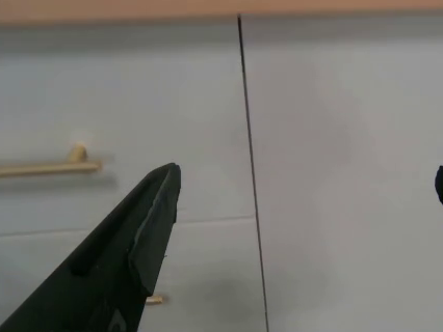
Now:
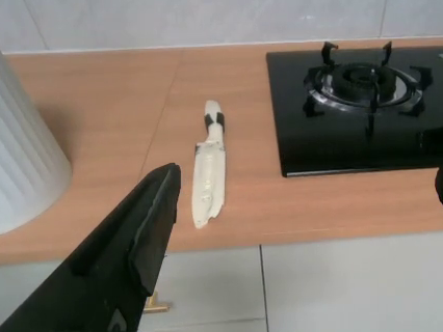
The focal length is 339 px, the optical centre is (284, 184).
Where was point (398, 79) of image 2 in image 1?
out of view
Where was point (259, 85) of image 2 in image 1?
out of view
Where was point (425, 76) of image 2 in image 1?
out of view
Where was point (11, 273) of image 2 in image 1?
out of view
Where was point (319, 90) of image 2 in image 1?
out of view
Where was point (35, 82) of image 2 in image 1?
out of view
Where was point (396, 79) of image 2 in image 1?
out of view
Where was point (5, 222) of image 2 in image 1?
out of view
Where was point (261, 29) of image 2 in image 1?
out of view
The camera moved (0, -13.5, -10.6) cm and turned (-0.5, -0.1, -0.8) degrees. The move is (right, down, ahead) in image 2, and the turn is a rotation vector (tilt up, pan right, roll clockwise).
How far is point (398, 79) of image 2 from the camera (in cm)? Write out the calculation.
In image 1: out of view, so can't triangulate
Depth ≈ 60.0 cm
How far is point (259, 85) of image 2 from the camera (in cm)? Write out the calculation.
In image 1: out of view, so can't triangulate
Depth ≈ 57.8 cm
